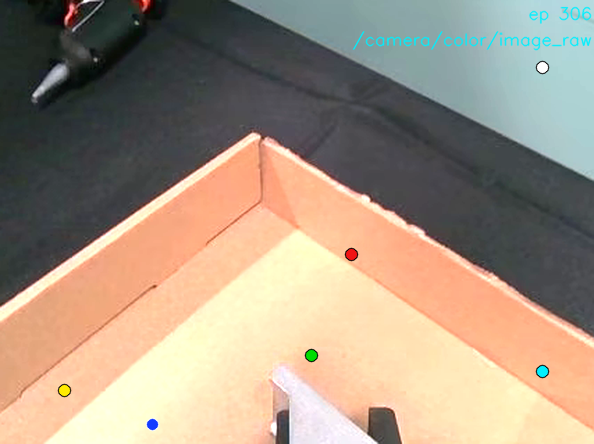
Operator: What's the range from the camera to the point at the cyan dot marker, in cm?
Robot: about 20.2 centimeters
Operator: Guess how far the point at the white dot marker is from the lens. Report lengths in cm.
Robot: about 54.7 centimeters
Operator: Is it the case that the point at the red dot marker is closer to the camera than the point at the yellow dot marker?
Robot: no
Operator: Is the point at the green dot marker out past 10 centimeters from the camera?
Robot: yes
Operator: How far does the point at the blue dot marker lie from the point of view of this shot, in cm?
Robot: about 19.1 centimeters
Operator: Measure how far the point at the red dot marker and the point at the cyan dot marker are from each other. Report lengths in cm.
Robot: about 8.7 centimeters
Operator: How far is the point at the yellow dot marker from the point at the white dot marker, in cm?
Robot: about 52.6 centimeters
